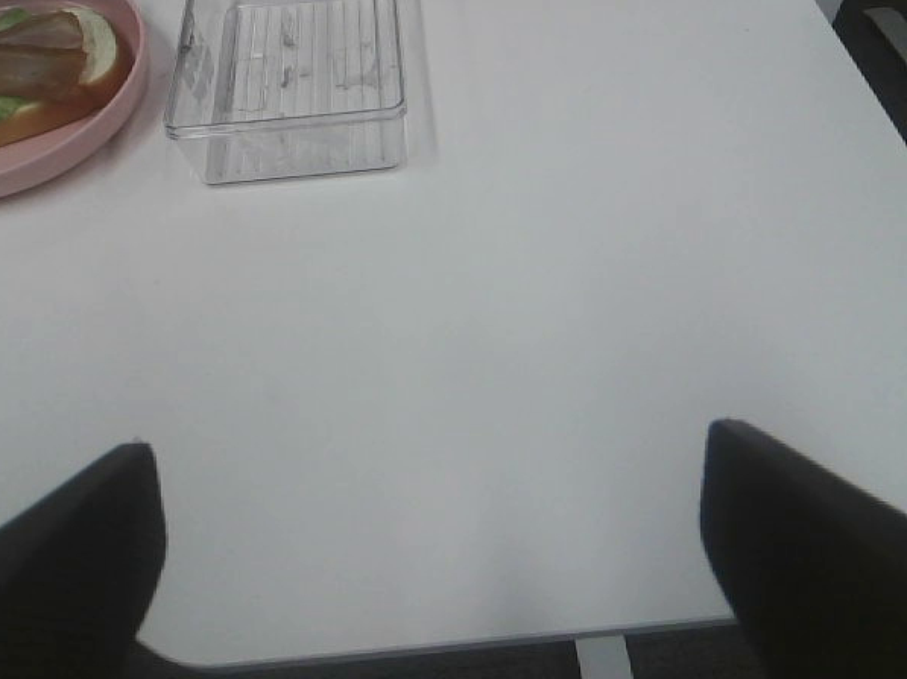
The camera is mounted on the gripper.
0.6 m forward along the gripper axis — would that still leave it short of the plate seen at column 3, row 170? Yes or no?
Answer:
no
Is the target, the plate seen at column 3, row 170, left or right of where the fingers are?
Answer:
left
